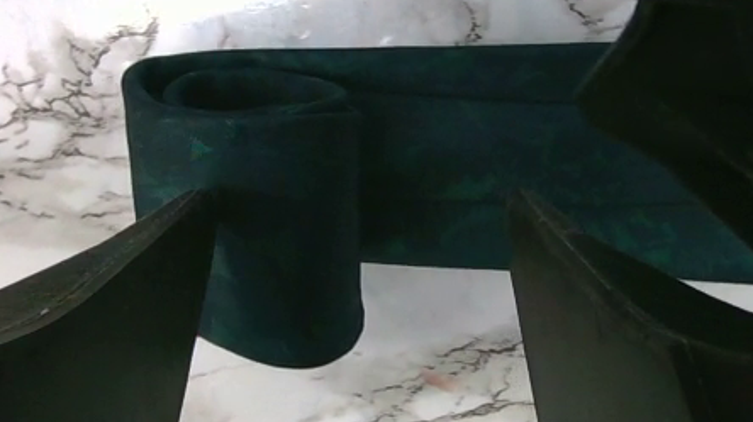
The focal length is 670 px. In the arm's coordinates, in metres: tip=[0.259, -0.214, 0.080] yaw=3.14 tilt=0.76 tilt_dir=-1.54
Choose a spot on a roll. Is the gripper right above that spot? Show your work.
Roll: pixel (262, 217)
Spot straight below the gripper: (361, 192)
Offset right in the picture: about -0.022 m
Offset up in the picture: about -0.003 m
Picture right, in the arm's axes = (cos(yaw), sin(yaw)) = (cos(3.14), sin(3.14)) = (-1.000, 0.002)
Picture up, in the arm's axes = (-sin(yaw), cos(yaw)) = (-0.002, -1.000)
Move = offset right * picture right + offset up * picture up = -0.022 * (-1.000, 0.002) + (-0.003) * (-0.002, -1.000) = (0.022, 0.003) m
Goal = tip + move = (0.259, -0.214) + (0.022, 0.003) = (0.281, -0.211) m
Distance to move = sqrt(0.022^2 + 0.003^2) = 0.022 m
Lined up (within 0.02 m)? 0.022 >= 0.02, so no
